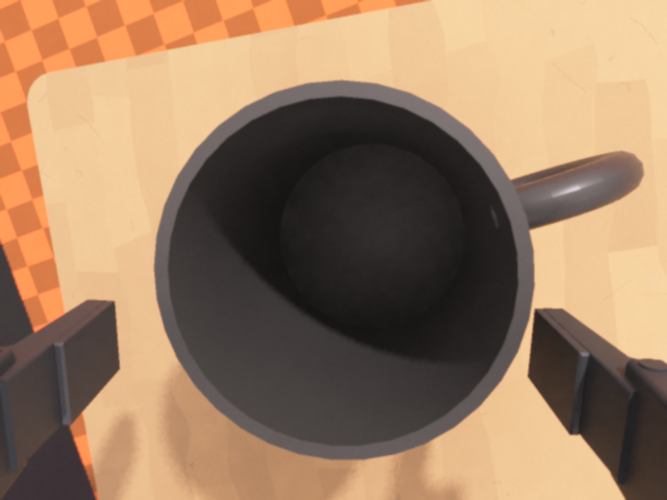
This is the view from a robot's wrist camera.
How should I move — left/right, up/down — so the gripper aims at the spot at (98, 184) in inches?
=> left: 3.7 and up: 1.0
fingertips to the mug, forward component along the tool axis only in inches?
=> 3.1
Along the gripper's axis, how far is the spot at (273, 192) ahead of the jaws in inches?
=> 2.3
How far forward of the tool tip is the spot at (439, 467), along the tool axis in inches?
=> 2.7
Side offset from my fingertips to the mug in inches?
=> right: 0.4
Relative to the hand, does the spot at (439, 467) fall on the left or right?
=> right
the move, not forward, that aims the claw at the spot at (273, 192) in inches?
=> left: 0.7 and up: 1.1
